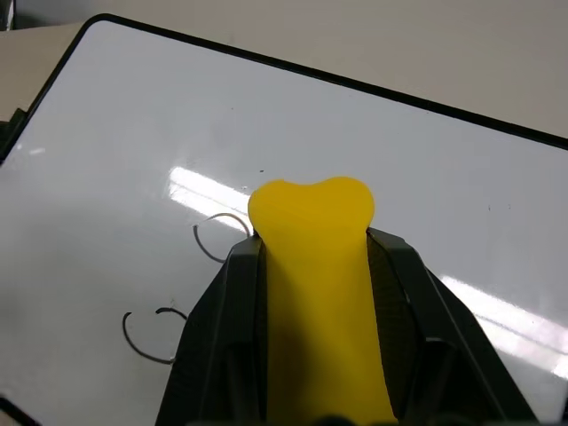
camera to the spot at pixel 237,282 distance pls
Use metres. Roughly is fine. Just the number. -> 0.07
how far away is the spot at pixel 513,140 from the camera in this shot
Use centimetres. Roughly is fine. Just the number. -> 13
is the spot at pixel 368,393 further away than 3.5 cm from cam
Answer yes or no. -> Yes
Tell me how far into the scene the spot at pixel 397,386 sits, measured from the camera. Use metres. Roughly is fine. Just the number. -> 0.07
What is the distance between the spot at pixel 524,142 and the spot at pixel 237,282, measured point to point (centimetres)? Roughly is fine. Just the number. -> 12
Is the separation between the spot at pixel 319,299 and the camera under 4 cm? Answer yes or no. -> No
